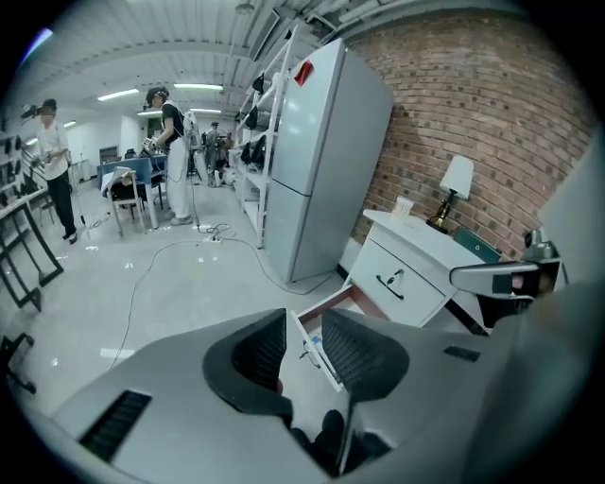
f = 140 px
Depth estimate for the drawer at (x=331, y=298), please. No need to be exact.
Roughly 24 in from the viewpoint.
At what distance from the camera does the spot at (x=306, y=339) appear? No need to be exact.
About 17 in.
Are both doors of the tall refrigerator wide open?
No, they're closed.
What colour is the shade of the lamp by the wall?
White
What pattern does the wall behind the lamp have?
It has rows of reddish-brown bricks with lighter lines between them.
